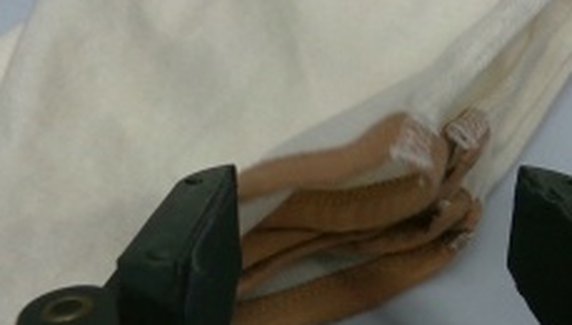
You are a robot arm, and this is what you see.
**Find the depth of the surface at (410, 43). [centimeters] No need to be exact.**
17 centimeters from the camera.

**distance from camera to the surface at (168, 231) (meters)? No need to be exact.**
It's about 0.08 meters away.

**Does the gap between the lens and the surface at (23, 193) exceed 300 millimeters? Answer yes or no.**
no

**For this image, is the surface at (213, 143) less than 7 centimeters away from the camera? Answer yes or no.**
no

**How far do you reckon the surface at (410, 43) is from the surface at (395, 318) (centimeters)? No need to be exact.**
Roughly 8 centimeters.

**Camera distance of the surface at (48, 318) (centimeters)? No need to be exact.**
Its depth is about 7 centimeters.

